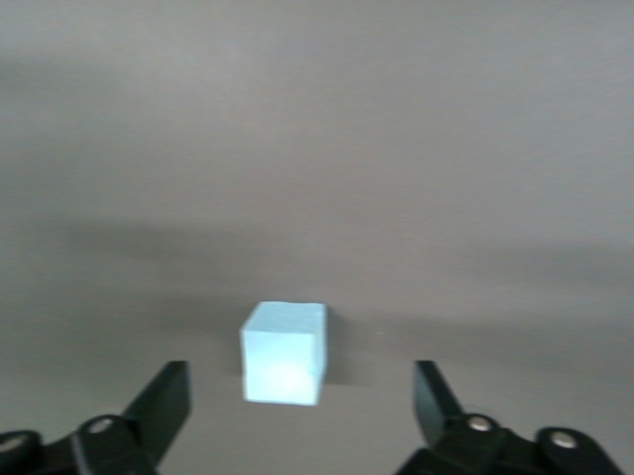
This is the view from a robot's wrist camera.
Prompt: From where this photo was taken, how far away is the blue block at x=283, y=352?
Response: About 289 mm.

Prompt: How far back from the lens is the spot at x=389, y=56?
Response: About 293 mm.

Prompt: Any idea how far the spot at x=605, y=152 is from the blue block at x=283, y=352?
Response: About 290 mm.

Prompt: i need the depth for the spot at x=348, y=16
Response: About 290 mm.

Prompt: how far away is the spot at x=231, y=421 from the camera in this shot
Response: About 387 mm.

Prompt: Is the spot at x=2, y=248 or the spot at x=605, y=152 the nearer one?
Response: The spot at x=605, y=152.

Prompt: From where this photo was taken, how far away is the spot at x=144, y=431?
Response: About 115 mm.

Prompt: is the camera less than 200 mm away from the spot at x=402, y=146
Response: No.

